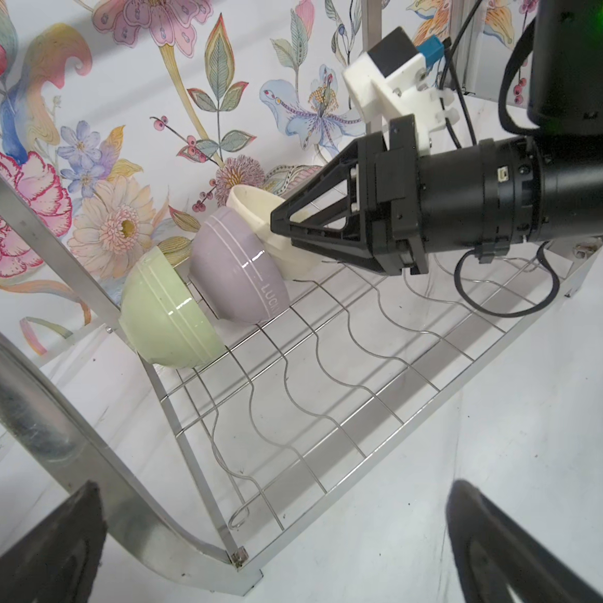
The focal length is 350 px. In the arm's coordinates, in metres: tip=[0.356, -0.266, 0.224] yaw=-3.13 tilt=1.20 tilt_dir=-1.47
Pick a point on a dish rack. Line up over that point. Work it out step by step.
Dish rack: pixel (322, 378)
Going straight down, the gripper lands at: (345, 586)
Error right in the image ≈ 0.000 m
Error up in the image ≈ 0.156 m
Image right, in the arm's axes = (cos(yaw), sin(yaw)) = (cos(-3.13), sin(-3.13)) = (-1.000, -0.012)
Image up, in the arm's axes = (-sin(yaw), cos(yaw)) = (0.012, -1.000)
Move = error right * image right + error up * image up = 0.000 * (-1.000, -0.012) + 0.156 * (0.012, -1.000) = (0.002, -0.156) m
Target = tip + move = (0.356, -0.266) + (0.002, -0.156) = (0.358, -0.422) m
Length of the move = sqrt(0.002^2 + (-0.156)^2) = 0.156 m
Lined up already (within 0.02 m)? 0.156 >= 0.02, so no
